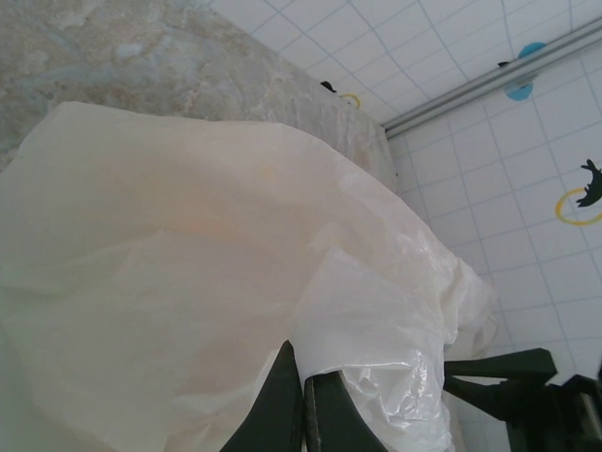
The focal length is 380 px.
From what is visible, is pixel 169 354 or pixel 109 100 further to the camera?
pixel 109 100

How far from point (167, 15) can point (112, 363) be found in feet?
1.153

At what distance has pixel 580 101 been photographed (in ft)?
2.258

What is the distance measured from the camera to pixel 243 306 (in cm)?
28.6

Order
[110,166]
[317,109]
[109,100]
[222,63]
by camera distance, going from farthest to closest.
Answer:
1. [317,109]
2. [222,63]
3. [109,100]
4. [110,166]

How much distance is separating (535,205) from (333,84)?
1.447ft

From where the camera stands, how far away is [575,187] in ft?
2.230

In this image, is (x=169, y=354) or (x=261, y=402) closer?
(x=261, y=402)

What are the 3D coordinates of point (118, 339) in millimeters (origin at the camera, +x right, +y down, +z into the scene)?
(-119, 74, 245)

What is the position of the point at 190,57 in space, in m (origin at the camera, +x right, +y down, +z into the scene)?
(-0.120, -0.182, 0.409)

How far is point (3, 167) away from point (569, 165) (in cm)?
81.8

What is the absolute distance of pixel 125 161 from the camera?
0.272m

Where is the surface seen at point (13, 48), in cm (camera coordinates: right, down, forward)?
(-20.3, -12.5, 26.3)

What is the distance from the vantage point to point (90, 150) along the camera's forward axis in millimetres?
273

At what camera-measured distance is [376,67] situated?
68.1 cm

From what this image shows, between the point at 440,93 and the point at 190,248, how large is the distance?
2.330 ft

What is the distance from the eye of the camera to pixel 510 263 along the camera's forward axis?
2.382ft

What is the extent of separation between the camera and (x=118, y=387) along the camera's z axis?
23.3cm

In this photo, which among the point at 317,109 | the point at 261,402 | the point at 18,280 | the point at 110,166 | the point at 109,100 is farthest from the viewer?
the point at 317,109

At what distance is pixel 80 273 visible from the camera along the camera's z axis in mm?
248

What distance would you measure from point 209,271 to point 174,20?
0.290 metres

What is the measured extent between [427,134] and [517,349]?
1.556ft

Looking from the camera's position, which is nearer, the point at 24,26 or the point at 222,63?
the point at 24,26
